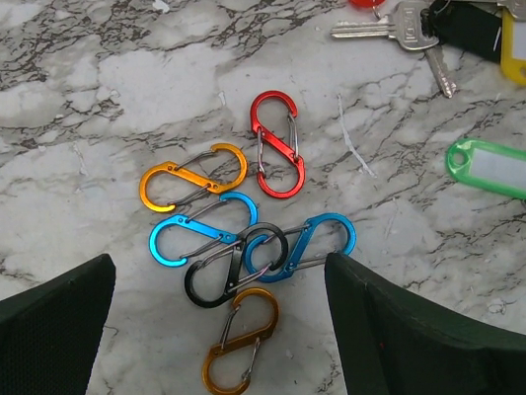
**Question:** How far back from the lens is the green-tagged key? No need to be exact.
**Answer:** 181 mm

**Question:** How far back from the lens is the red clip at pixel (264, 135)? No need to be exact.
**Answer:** 180 mm

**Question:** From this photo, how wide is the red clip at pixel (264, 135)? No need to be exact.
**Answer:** 19 mm

